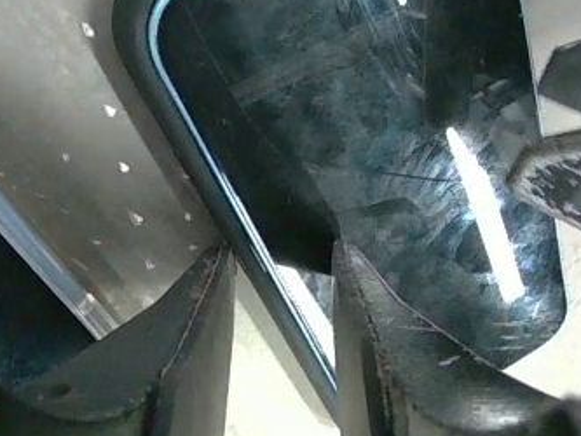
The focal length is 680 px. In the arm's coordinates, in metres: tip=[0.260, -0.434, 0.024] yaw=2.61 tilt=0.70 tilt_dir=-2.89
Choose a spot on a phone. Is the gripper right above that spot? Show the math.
Phone: at (323, 44)
Going straight down, the gripper lands at: (280, 263)
Error right in the picture ≈ 0.006 m
Error up in the picture ≈ 0.049 m
Picture right, in the arm's axes = (cos(yaw), sin(yaw)) = (cos(2.61), sin(2.61)) = (-0.862, 0.507)
Picture up, in the arm's axes = (-sin(yaw), cos(yaw)) = (-0.507, -0.862)
Move = error right · picture right + error up · picture up = 0.006 · (-0.862, 0.507) + 0.049 · (-0.507, -0.862) = (-0.030, -0.039) m
Target = tip + move = (0.260, -0.434) + (-0.030, -0.039) = (0.230, -0.473) m
Length of the move = √((-0.030)² + (-0.039)²) = 0.049 m
Lined up (within 0.02 m)? 0.049 ≥ 0.02, so no
